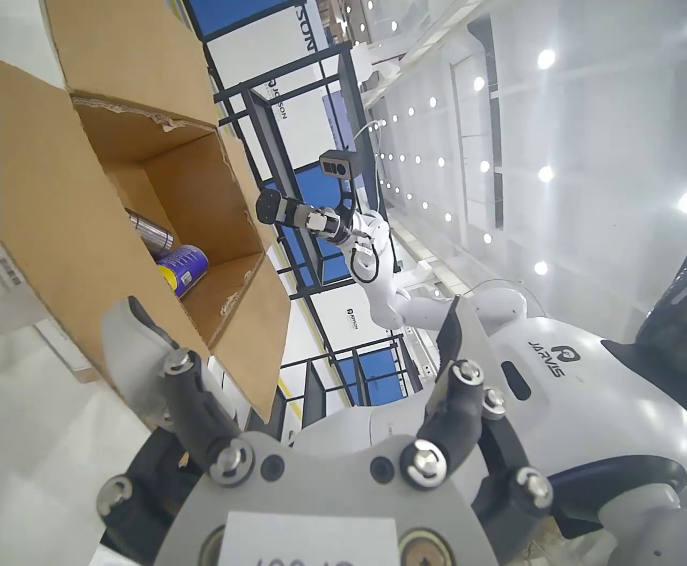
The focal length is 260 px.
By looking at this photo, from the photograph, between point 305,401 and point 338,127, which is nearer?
point 305,401

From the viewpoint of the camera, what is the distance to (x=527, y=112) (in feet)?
13.031

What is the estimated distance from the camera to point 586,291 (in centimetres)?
413.3

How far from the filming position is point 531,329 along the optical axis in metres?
0.420

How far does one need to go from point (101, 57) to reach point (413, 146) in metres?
7.319

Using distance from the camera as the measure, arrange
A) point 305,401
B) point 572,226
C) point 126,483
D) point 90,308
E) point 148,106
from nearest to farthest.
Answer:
point 126,483 → point 90,308 → point 148,106 → point 305,401 → point 572,226

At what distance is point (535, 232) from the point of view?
458.8cm

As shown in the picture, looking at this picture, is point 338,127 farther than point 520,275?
No

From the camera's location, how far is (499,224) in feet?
17.130

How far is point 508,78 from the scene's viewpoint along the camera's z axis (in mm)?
4002

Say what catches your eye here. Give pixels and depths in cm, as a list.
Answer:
- can (185, 265): 39.4 cm
- box (177, 205): 47.0 cm

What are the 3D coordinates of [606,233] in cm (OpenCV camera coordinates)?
(425.2, -82.3, 362.5)

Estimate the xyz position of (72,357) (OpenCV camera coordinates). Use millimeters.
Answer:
(-264, 72, 248)

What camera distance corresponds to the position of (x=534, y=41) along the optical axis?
3.455m

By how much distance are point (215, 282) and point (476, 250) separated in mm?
6659

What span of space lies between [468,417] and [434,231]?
744.2 centimetres

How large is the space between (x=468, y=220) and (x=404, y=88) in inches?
134.25

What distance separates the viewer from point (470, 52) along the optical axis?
164.68 inches
